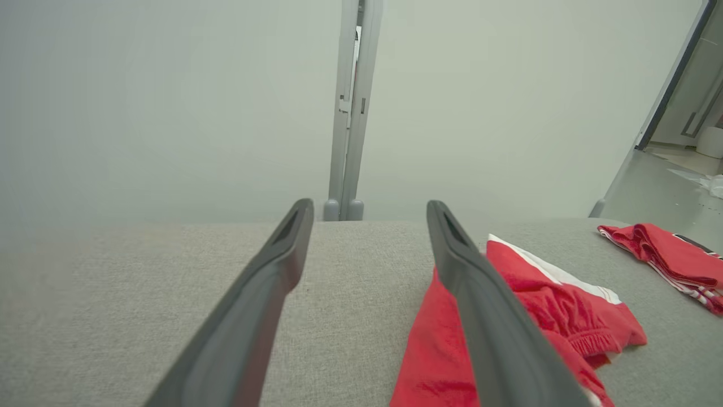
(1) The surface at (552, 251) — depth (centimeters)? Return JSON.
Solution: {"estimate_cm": 39.1}
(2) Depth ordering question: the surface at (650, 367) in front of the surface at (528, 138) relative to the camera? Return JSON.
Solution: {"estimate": true}
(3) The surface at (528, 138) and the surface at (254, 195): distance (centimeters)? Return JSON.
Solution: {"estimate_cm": 76.2}
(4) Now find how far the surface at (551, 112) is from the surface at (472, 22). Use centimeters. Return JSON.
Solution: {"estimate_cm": 36.1}
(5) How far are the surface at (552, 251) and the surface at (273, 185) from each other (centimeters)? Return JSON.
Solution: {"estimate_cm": 56.7}
